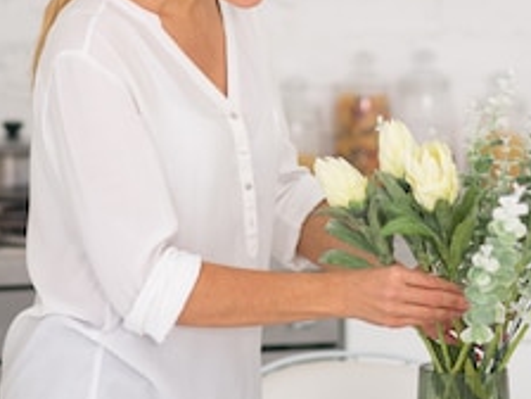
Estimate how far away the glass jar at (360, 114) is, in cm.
483.2
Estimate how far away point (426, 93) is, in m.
4.88
